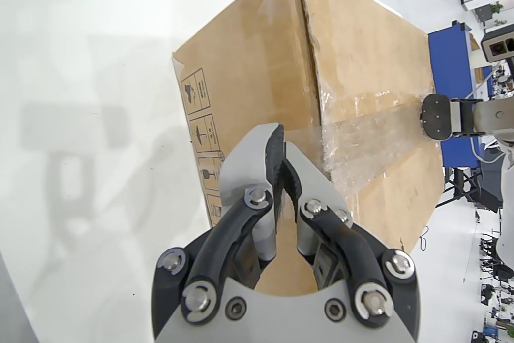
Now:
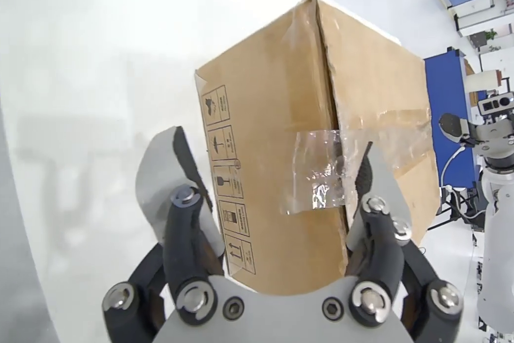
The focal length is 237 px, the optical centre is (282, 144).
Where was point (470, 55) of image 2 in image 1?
[476, 30]
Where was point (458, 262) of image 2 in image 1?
[461, 238]
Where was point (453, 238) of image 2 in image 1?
[456, 216]
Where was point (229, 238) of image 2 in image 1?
hidden
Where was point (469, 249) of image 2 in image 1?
[472, 226]
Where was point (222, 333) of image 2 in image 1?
on the gripper
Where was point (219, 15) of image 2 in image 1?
out of view
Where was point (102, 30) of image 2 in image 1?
[66, 13]
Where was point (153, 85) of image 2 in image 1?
[128, 72]
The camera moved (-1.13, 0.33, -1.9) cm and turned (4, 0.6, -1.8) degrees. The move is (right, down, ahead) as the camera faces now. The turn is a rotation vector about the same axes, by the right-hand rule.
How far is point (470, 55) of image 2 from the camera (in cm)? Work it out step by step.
Same point in image 1: (476, 30)
Lens distortion: too large to triangulate
Depth ≈ 563.0 cm
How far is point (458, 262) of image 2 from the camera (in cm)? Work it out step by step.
Same point in image 1: (461, 238)
Lens distortion: too large to triangulate
Depth ≈ 442.5 cm
